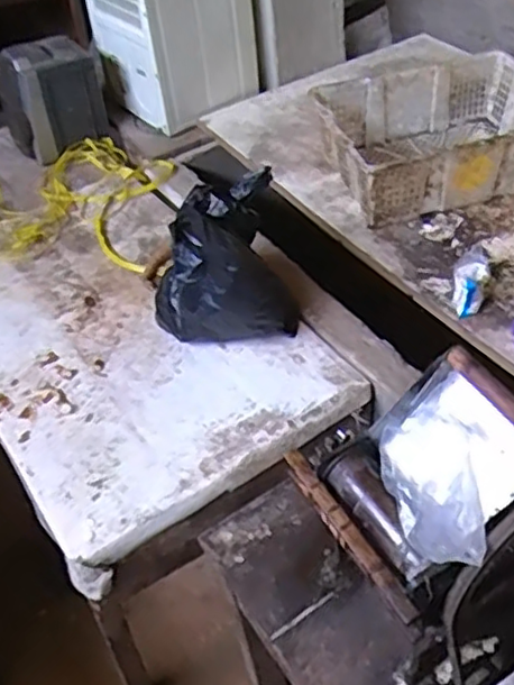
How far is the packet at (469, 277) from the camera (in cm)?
132.2
